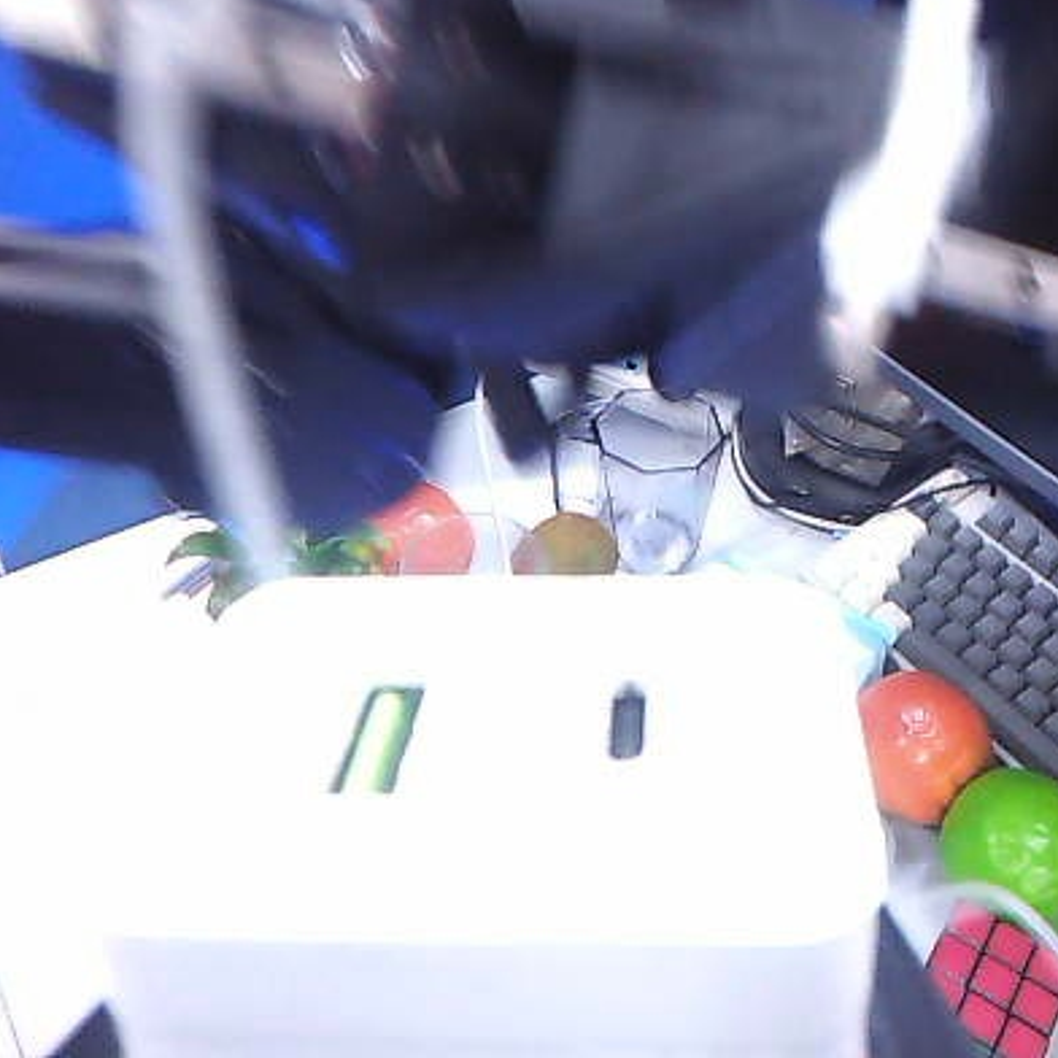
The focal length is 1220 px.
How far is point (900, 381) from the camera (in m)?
0.677
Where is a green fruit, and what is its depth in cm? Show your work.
Pixel: (1016, 829)
Endpoints: (1006, 885), (1055, 783)
Size in pixels = sqrt((1055 - 1006)^2 + (885 - 783)^2) = 113 px
Real size: about 5.6 cm
Depth = focal length * real size / size in pixels = 1220 * 5.6 / 113 = 60.5 cm
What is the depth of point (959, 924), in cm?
56.5
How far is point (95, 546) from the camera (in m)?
0.785
